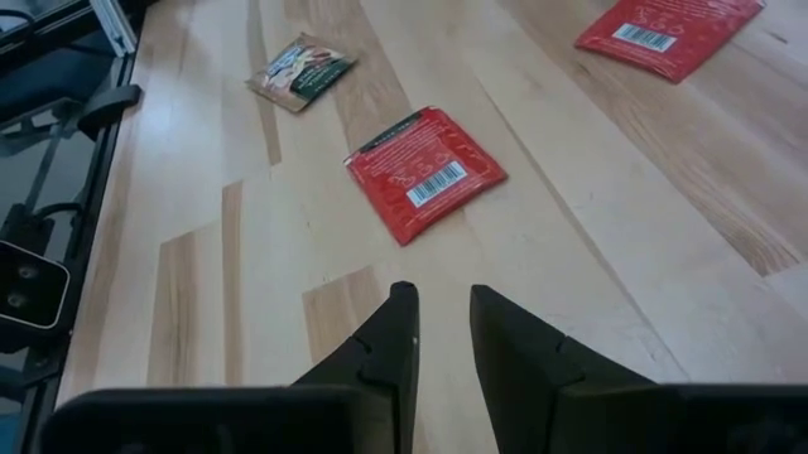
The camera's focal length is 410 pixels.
[request] Compute the depth of the red sachet in camera coordinates.
[reply] 21.6 centimetres
[request] Would a 3 centimetres slot accommodate the red sachet widthwise?
[reply] nope
